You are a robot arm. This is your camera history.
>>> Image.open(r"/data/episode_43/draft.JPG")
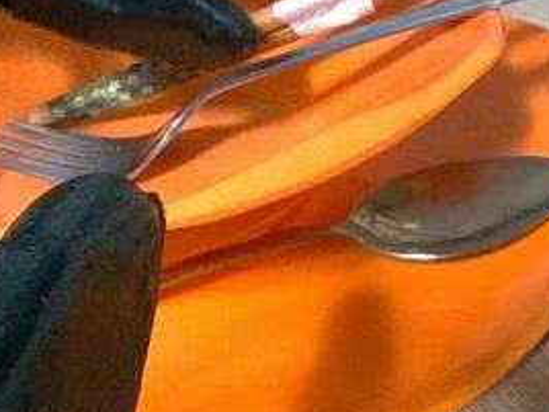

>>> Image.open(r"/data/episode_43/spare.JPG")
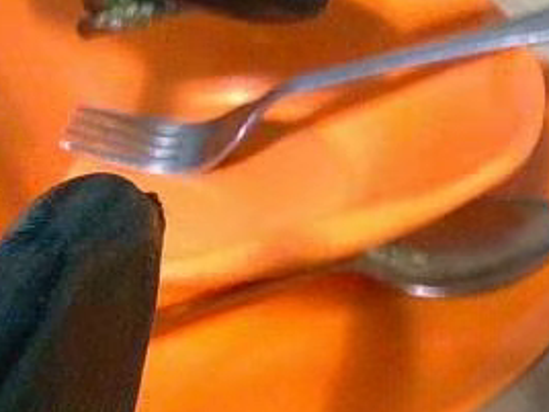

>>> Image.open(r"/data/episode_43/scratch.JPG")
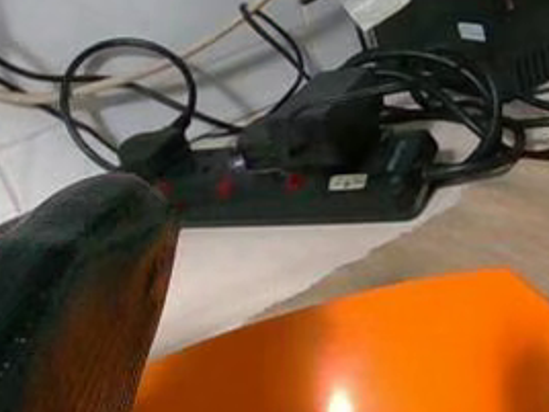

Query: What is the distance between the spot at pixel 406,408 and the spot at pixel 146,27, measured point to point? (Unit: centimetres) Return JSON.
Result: {"answer_cm": 49.1}
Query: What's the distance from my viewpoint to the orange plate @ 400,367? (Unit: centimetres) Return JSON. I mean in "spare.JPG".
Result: {"answer_cm": 20.0}
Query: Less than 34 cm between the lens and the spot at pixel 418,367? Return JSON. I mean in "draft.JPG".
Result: {"answer": true}
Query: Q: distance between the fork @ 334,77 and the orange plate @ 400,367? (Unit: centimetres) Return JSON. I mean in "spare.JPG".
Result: {"answer_cm": 8.8}
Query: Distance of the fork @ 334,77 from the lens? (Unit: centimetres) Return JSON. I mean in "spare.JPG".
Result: {"answer_cm": 24.0}
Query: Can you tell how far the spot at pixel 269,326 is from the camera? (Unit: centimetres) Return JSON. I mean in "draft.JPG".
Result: {"answer_cm": 19.4}
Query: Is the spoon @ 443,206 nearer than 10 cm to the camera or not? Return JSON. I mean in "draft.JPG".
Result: {"answer": false}
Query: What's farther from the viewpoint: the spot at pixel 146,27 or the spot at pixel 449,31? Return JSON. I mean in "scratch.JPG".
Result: {"answer": "spot at pixel 146,27"}
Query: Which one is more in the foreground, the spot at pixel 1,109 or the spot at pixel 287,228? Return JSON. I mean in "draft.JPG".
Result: {"answer": "spot at pixel 287,228"}
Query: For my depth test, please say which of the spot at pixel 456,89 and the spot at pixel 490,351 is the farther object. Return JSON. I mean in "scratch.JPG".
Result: {"answer": "spot at pixel 456,89"}
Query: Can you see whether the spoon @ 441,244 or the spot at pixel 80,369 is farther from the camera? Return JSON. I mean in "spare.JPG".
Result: {"answer": "spoon @ 441,244"}
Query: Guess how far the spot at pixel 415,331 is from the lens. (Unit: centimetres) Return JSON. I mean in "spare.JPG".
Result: {"answer_cm": 21.0}
